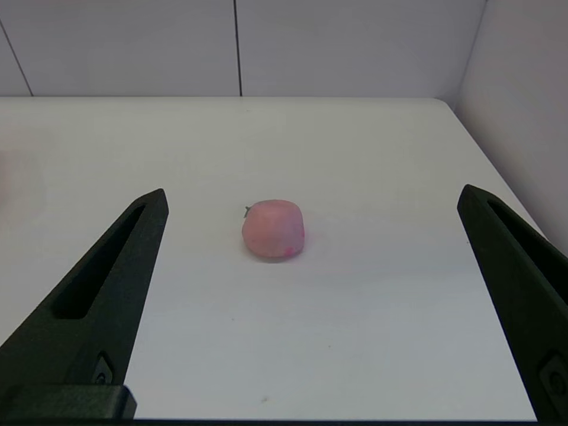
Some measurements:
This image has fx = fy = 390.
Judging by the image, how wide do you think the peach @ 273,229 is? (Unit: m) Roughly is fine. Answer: The peach @ 273,229: about 0.07 m.
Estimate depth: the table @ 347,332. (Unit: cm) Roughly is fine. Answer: The table @ 347,332 sits about 33 cm away.
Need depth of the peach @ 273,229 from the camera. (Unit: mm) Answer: About 381 mm.
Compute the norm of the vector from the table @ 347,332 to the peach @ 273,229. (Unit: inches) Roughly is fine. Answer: The distance is about 5 in.
